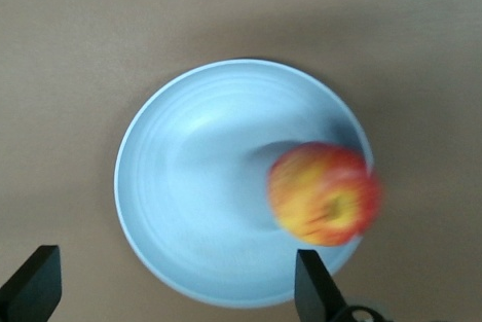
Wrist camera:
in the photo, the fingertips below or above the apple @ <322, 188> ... below
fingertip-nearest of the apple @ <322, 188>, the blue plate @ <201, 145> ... the apple
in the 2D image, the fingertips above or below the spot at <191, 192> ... below
